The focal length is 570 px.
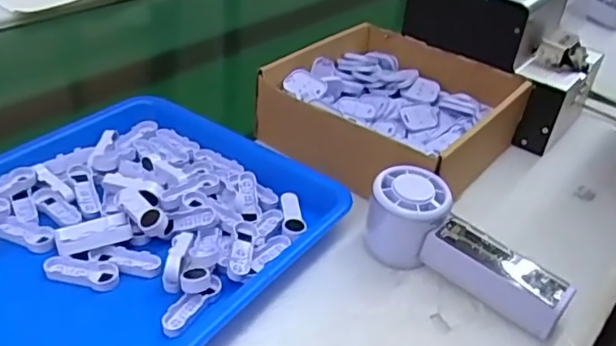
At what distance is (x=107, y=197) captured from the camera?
453mm

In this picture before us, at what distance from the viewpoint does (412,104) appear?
1.971 feet

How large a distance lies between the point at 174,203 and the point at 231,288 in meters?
0.09

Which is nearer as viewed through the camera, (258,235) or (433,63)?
(258,235)

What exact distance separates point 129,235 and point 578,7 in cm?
60.8

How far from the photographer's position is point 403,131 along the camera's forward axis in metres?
0.57

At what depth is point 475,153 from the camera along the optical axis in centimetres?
51.1

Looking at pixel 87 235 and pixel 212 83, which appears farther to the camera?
pixel 212 83

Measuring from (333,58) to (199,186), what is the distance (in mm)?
239

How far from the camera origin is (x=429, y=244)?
41.4cm

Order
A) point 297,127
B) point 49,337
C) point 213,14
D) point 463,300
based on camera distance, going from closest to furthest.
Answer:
point 49,337
point 463,300
point 297,127
point 213,14

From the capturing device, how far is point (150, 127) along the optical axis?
1.800 feet

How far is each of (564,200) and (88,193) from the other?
1.390 ft

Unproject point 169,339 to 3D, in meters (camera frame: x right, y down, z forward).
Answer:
(-0.087, 0.105, 0.359)

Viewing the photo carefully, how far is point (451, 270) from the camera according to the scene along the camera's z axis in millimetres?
412

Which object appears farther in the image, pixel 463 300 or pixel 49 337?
pixel 463 300

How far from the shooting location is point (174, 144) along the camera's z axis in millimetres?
527

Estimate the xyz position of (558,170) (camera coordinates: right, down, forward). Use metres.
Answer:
(0.247, -0.003, 0.561)

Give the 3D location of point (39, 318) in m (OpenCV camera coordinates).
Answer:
(-0.174, 0.094, 0.369)

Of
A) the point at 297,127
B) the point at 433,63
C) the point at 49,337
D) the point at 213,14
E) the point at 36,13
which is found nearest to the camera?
the point at 49,337

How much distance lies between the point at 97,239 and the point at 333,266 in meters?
0.17

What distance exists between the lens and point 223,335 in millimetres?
374

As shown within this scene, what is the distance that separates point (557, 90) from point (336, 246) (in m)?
0.28
